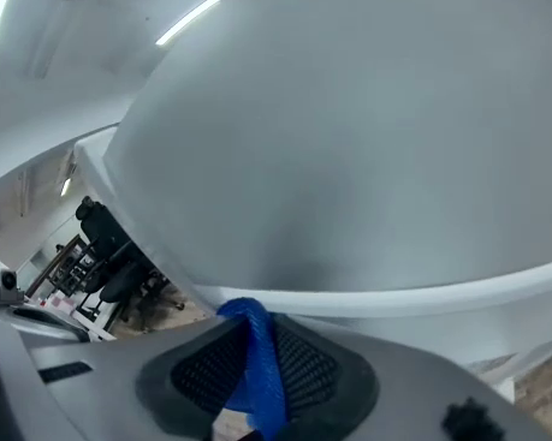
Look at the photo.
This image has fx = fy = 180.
How far is pixel (x=324, y=353) to pixel (x=244, y=355)? Report lengths in cm. Round it. Answer in JSON.
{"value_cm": 6}
I want to know how far pixel (x=265, y=371) is from the camera. Report lengths in cm. Round it. Answer in JSON.
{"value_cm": 9}
what is distance of pixel (x=324, y=353) to the camera
Report lengths in cm. Round it. Answer in JSON.
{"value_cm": 6}
Pick the nearer of pixel (x=244, y=355) and pixel (x=351, y=343). Answer in JSON.
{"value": "pixel (x=351, y=343)"}
Which one is farther, camera-wise: pixel (x=300, y=369) or pixel (x=135, y=274)? Answer in JSON.
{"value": "pixel (x=135, y=274)"}
